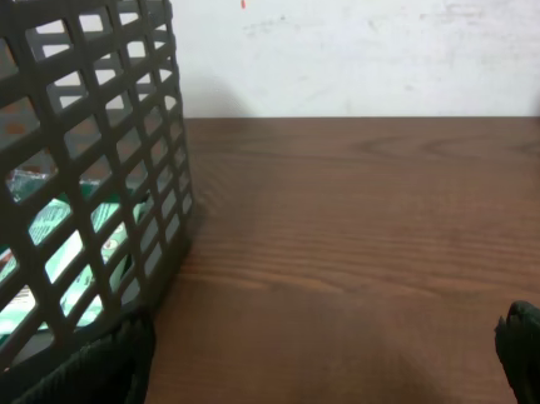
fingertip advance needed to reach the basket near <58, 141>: 106 millimeters
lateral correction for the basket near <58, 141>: Left
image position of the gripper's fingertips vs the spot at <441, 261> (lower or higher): Lower
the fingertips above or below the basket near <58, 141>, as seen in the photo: Below
